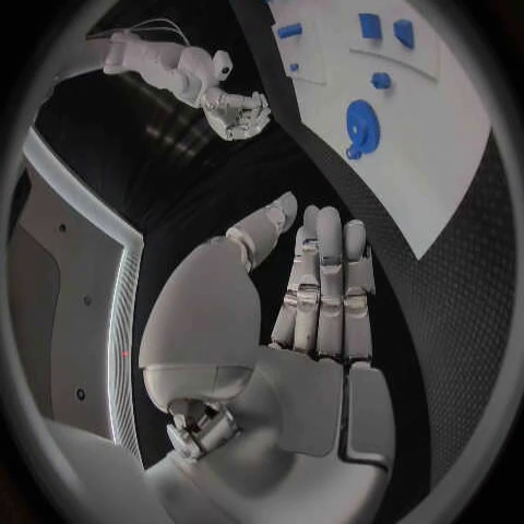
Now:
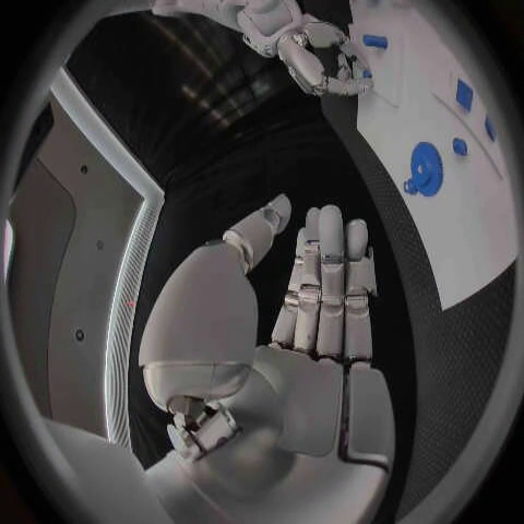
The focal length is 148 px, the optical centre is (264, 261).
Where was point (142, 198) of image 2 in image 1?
[121, 246]
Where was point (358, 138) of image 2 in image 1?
[304, 130]
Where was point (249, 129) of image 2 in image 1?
[214, 155]
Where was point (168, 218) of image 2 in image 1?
[150, 260]
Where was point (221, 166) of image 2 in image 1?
[192, 197]
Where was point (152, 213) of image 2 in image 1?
[133, 258]
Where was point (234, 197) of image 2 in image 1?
[208, 223]
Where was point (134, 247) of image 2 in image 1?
[121, 295]
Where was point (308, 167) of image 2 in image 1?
[273, 176]
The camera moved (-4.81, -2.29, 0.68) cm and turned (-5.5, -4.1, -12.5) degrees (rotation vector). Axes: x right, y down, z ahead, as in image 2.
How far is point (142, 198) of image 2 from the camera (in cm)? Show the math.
In image 1: (121, 246)
Lens distortion: too large to triangulate
Depth by eye ≈ 112.9 cm
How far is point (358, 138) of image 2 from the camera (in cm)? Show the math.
In image 1: (304, 130)
Lens distortion: too large to triangulate
Depth by eye ≈ 29.5 cm
